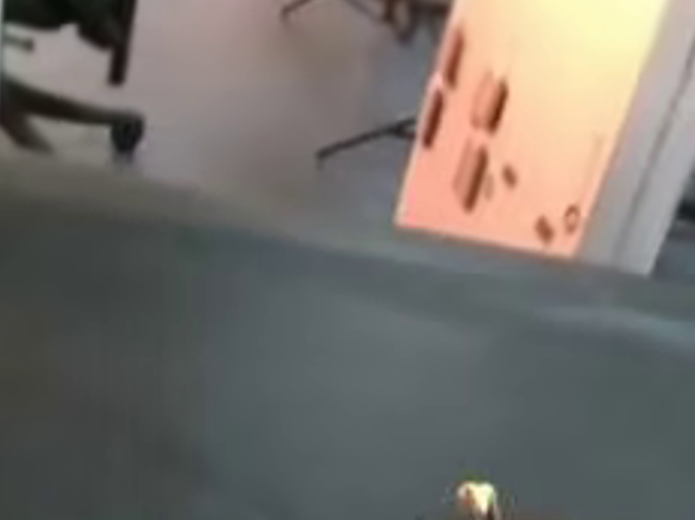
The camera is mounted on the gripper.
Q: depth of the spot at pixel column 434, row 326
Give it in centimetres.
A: Roughly 38.6 cm.
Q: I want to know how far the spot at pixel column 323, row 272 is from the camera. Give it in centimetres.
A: Roughly 39.9 cm.
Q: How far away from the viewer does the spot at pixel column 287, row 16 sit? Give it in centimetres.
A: Roughly 316.8 cm.
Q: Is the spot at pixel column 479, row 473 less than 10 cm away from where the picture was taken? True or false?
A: False.
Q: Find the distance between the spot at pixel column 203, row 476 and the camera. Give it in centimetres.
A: Roughly 29.3 cm.
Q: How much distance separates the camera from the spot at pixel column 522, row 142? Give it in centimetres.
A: Roughly 136.7 cm.
